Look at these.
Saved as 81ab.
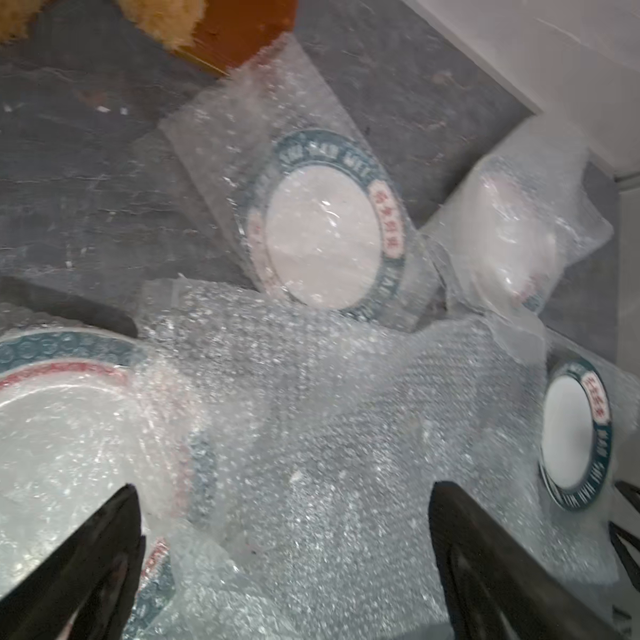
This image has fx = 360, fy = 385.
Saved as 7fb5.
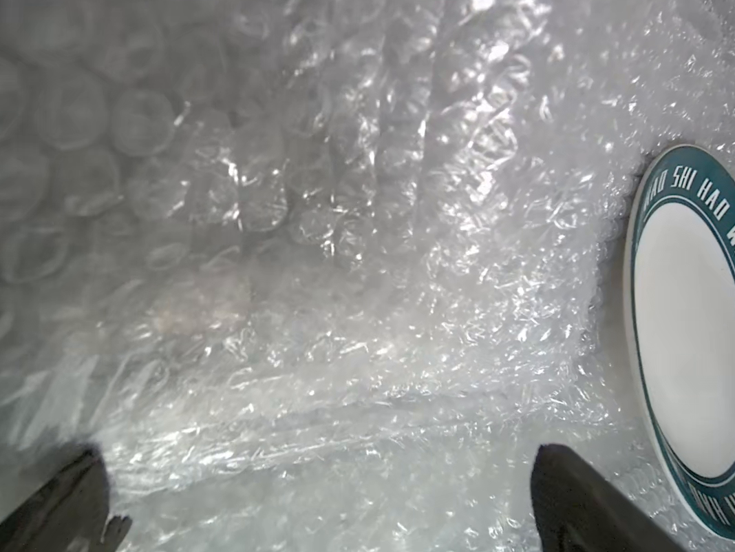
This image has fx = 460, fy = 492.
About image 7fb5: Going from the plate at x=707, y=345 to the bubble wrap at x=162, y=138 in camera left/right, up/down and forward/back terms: 9.7in left, 3.0in up and 7.1in back.
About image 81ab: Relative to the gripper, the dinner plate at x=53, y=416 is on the left.
